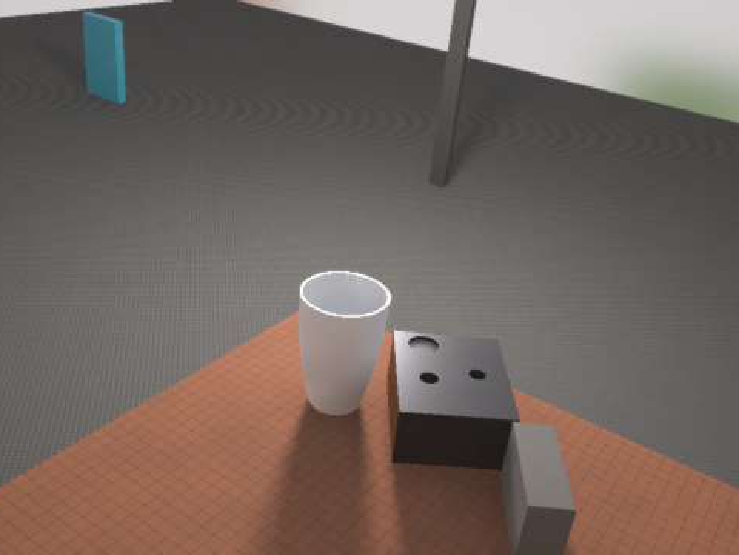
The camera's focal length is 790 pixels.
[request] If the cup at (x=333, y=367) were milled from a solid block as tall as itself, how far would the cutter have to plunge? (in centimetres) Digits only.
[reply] 13
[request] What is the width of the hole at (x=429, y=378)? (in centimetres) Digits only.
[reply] 2
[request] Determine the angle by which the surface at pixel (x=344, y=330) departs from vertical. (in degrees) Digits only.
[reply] 2
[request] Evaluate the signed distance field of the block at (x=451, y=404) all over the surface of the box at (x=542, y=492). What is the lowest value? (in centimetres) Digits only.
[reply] 1
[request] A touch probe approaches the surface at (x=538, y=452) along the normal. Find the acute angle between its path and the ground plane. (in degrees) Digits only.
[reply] 90
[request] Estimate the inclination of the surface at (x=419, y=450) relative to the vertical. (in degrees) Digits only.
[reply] 0
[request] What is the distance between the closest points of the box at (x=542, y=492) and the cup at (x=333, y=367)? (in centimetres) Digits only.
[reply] 16
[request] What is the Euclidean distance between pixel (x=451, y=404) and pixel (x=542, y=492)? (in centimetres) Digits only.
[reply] 15
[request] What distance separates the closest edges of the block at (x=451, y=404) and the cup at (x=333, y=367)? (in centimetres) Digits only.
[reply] 2
